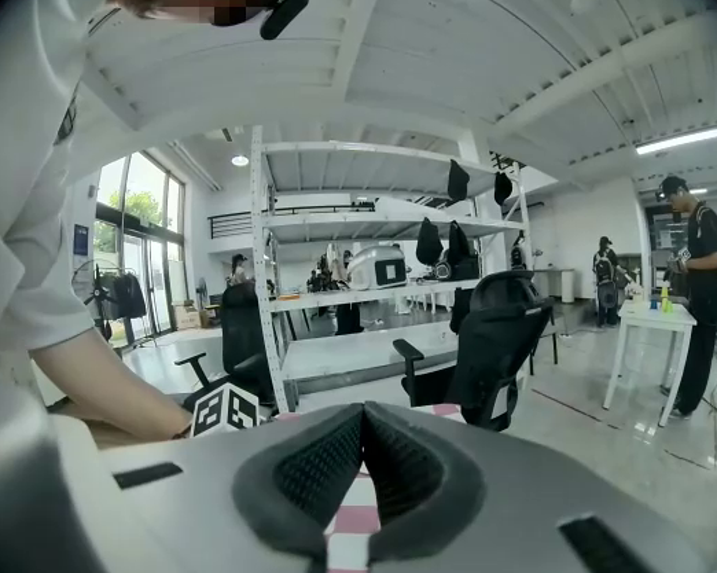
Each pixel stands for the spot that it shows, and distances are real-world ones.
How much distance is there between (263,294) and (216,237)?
7.081m

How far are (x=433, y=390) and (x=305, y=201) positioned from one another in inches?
278.37

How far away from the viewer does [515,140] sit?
1.970 metres

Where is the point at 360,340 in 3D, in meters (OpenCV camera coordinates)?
(0.014, 0.393, 1.482)

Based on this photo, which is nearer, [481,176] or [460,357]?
[460,357]

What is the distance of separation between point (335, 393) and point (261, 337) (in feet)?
2.622

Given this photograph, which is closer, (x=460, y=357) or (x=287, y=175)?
(x=460, y=357)

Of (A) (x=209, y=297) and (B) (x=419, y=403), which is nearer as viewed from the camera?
(B) (x=419, y=403)

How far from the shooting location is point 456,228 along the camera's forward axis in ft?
3.786

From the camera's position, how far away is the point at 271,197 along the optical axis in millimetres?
1443

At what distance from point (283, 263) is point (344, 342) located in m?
5.558

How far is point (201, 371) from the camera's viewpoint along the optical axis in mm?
1162

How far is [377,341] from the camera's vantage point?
4.635 feet

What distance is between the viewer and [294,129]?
5.082 meters

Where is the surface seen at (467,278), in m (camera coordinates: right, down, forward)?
(0.792, -0.069, 1.396)

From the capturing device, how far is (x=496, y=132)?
1.874 metres

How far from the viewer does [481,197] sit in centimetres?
185.3

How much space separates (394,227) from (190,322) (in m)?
5.534

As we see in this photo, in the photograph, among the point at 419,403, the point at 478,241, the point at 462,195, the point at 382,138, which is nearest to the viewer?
the point at 419,403

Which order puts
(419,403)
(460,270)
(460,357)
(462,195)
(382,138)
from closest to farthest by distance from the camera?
(460,357) < (419,403) < (462,195) < (460,270) < (382,138)

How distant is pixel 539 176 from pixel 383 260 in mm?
4172

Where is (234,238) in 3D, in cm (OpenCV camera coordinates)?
(-410.3, -163.5, 626.6)

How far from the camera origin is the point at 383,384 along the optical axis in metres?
1.729
